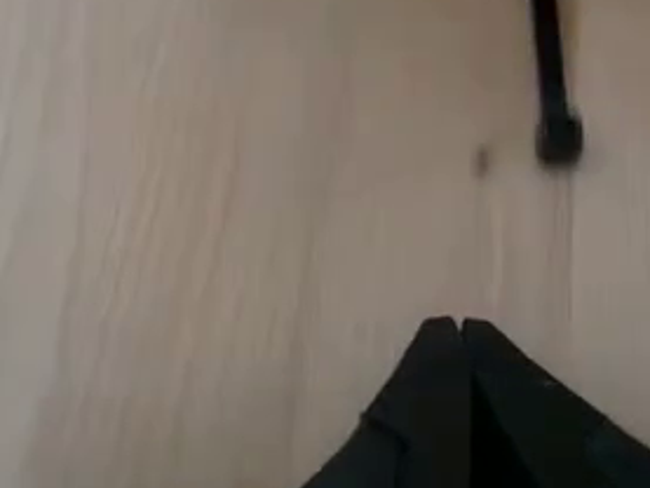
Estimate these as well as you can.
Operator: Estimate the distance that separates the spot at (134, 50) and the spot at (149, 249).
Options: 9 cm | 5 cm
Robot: 5 cm
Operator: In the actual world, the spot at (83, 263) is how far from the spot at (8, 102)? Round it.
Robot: 4 cm
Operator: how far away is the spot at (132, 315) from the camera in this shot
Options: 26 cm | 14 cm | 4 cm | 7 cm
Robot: 14 cm
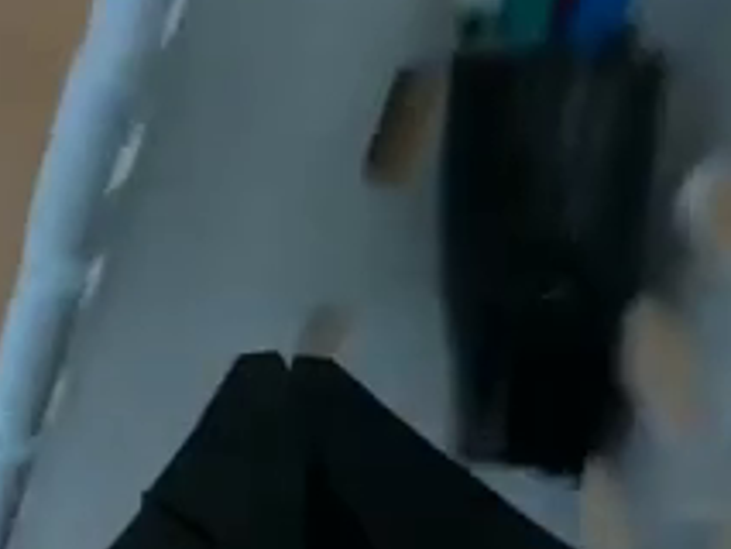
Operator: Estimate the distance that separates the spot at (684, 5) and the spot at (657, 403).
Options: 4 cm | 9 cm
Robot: 4 cm
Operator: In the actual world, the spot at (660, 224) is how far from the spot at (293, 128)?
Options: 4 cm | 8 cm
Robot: 4 cm
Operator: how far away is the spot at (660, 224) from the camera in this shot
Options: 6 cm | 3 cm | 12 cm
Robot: 12 cm
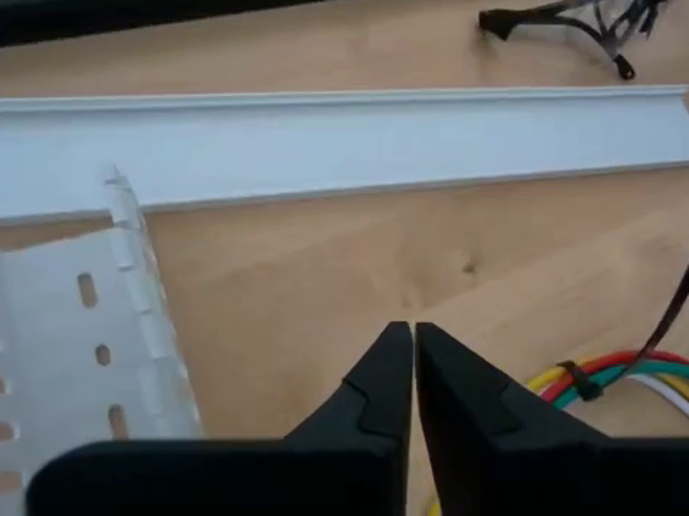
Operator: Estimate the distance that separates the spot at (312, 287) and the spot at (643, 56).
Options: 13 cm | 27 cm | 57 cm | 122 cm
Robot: 27 cm
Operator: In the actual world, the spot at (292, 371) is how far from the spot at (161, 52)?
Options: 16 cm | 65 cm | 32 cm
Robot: 16 cm
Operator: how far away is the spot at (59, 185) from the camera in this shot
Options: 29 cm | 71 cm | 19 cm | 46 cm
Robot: 19 cm
